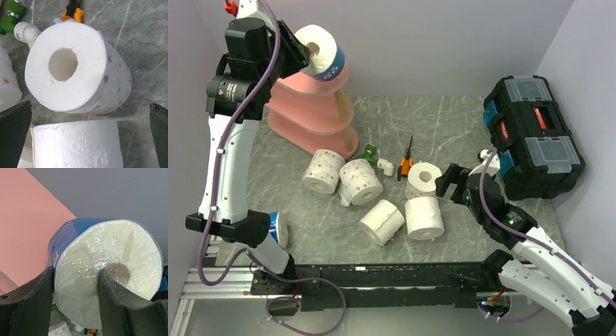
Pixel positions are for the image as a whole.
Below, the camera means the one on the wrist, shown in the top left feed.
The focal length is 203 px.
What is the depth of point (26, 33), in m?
0.362
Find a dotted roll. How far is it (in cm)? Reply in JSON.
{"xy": [81, 70], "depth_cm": 22.4}
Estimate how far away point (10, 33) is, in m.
0.442
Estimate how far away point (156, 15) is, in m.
0.322
